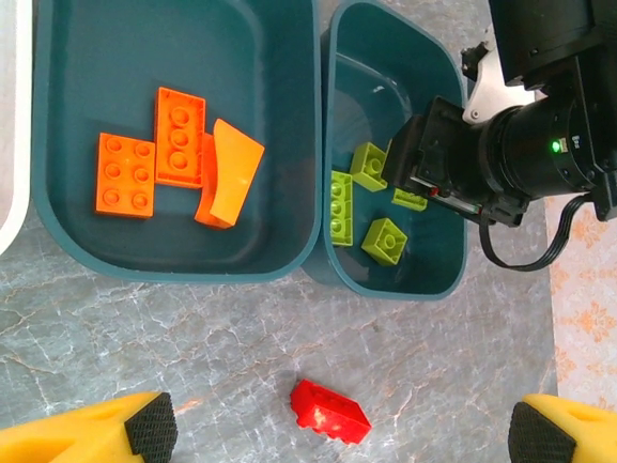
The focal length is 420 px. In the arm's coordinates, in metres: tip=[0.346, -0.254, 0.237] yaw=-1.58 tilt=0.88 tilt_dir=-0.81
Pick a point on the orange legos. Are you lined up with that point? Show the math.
Orange legos: pixel (180, 137)
Spot straight below the gripper: (115, 346)
Error right in the picture ~ 0.032 m
Error up in the picture ~ 0.141 m
Picture right, in the arm's axes = (cos(yaw), sin(yaw)) = (cos(-1.58), sin(-1.58)) = (-0.009, -1.000)
Picture up, in the arm's axes = (-sin(yaw), cos(yaw)) = (1.000, -0.009)
Move = error right * picture right + error up * picture up = 0.032 * (-0.009, -1.000) + 0.141 * (1.000, -0.009) = (0.141, -0.033) m
Goal = tip + move = (0.346, -0.254) + (0.141, -0.033) = (0.487, -0.287) m
Distance to move = sqrt(0.141**2 + (-0.033)**2) = 0.145 m
Lined up (within 0.02 m)? 0.145 >= 0.02, so no
